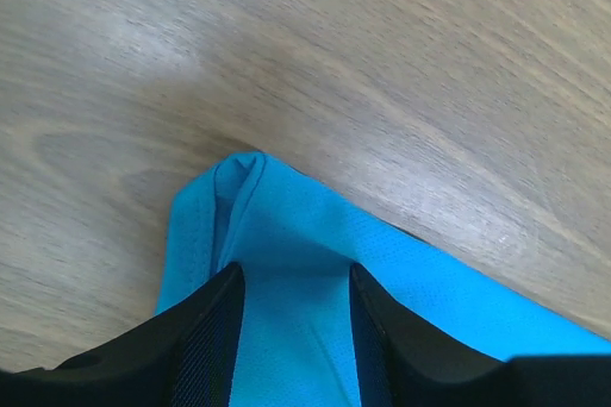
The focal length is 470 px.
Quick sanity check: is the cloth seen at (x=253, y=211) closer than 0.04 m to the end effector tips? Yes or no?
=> Yes
